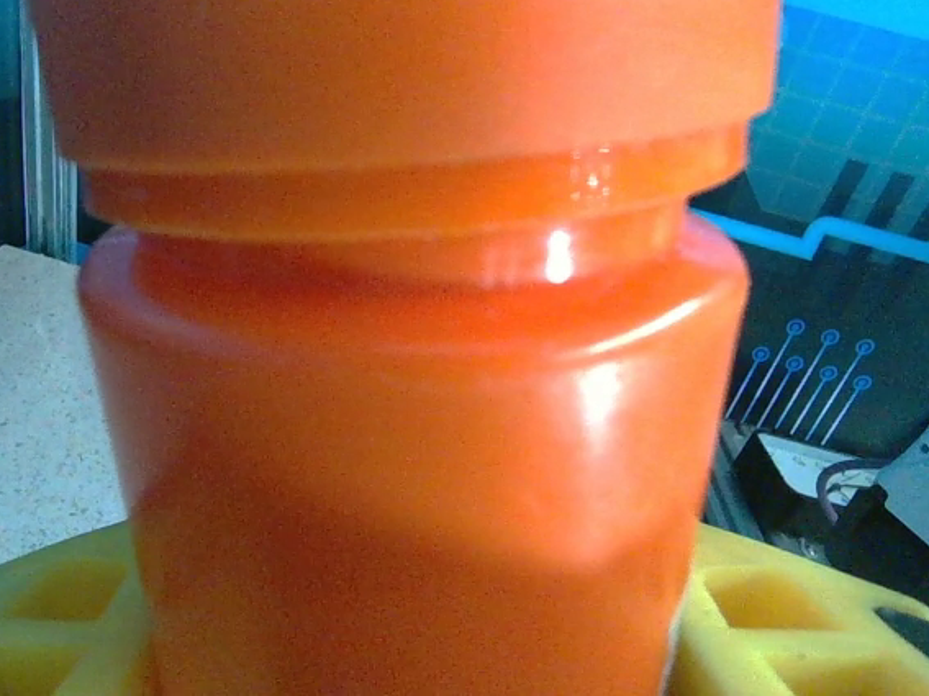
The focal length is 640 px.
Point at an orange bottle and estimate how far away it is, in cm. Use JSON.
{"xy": [415, 311], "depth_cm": 4.5}
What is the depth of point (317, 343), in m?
0.044
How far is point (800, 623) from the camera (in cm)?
6.4
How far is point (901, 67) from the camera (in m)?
0.548
